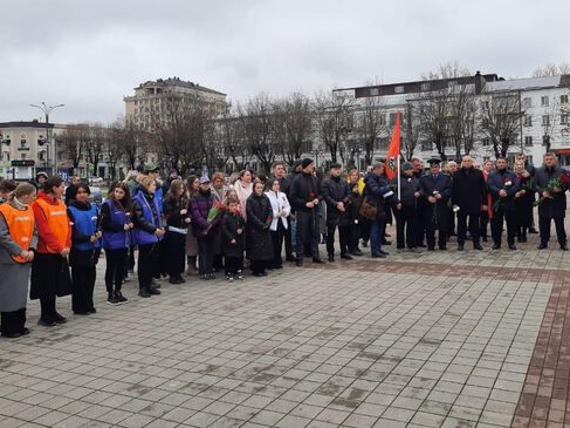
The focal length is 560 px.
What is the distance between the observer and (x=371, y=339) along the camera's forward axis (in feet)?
20.5

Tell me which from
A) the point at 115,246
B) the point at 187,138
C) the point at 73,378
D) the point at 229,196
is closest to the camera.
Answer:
the point at 73,378

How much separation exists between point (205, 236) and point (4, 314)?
3.92 metres

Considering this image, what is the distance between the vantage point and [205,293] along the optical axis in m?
8.97

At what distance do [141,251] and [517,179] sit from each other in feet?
28.0

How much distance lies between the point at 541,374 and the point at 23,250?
5703 millimetres

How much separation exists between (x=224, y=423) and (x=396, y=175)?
1048cm

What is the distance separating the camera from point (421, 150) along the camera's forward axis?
78.7m

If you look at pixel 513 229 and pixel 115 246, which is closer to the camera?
pixel 115 246

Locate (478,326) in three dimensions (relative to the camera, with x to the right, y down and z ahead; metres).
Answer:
(2.30, 1.34, 6.64)

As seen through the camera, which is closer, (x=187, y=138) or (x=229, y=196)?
(x=229, y=196)

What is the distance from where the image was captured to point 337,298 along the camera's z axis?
8305 mm

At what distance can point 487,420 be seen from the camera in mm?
4113

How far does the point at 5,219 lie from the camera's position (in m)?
6.60

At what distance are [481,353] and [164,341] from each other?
3.44m

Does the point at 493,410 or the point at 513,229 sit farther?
the point at 513,229

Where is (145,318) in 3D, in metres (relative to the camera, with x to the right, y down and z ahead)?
(-1.85, 1.39, 7.51)

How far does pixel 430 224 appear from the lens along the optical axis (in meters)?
12.9

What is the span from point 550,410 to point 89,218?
6.05 meters

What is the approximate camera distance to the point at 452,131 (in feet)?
166

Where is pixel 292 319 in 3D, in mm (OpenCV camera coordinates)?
(91, 1346, 7176)

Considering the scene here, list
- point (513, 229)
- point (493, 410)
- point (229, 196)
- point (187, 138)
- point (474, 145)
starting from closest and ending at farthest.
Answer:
1. point (493, 410)
2. point (229, 196)
3. point (513, 229)
4. point (187, 138)
5. point (474, 145)

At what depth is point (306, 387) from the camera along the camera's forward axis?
16.0 ft
